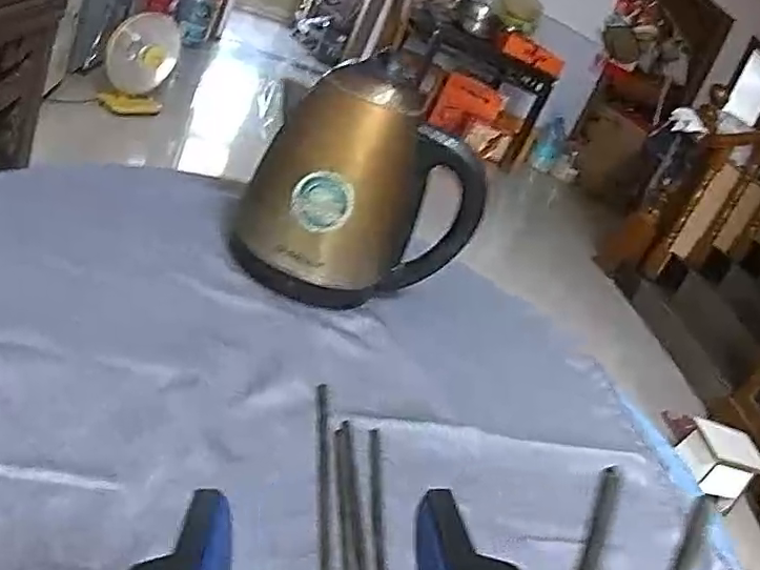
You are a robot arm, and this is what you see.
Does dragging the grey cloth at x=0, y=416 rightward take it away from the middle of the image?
no
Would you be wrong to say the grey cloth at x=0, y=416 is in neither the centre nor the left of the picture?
yes
